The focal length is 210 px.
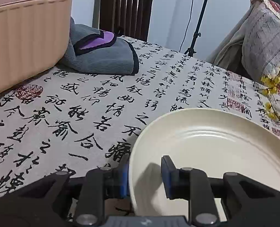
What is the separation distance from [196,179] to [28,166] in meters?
0.136

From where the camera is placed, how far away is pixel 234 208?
0.072 metres

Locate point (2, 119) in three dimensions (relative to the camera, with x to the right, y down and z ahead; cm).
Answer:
(-14.9, 0.7, 18.6)

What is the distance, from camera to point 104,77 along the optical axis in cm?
29.8

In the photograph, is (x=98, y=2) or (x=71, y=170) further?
(x=98, y=2)

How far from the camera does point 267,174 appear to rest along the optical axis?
18.4cm

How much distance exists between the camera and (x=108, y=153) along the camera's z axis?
0.185 meters

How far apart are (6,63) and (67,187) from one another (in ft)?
0.584

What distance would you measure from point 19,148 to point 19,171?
2.7 cm

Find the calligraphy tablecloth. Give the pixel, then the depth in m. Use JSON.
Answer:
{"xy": [61, 113], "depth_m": 0.214}

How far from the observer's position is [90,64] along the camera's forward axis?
298 mm

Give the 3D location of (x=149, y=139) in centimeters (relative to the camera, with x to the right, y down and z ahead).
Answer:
(0.8, 2.3, 17.8)

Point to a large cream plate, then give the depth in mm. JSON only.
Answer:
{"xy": [220, 146], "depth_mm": 210}

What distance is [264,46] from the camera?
67.4cm

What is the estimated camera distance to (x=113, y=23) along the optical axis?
2.051 ft

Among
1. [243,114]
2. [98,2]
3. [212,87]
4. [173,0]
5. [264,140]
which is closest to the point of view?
[264,140]

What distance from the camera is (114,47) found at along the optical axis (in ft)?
1.181

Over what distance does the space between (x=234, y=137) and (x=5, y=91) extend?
0.950 feet

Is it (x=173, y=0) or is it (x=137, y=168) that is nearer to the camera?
(x=137, y=168)
